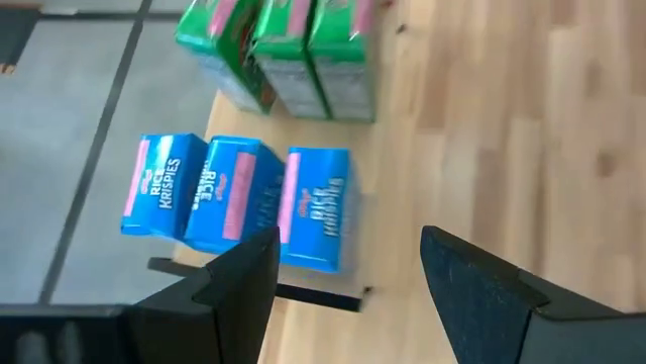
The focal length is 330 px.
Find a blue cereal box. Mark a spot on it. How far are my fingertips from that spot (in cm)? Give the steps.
Where the fingertips would meet: at (355, 242), depth ≈ 11.0 cm
Blue cereal box: at (172, 155), depth ≈ 21.8 cm
Forward = object depth - fingertip depth = 21.8 - 11.0 = 10.8 cm
Right of the fingertips ≈ -11.3 cm
Down from the fingertips ≈ -3.9 cm
Distance = √(forward² + right² + down²) = √(10.8² + (-11.3)² + (-3.9)²) = 16.1 cm
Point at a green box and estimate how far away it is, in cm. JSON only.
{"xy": [341, 41], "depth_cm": 21.8}
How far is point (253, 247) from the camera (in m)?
0.086
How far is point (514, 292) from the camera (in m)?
0.063
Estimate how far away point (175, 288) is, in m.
0.064
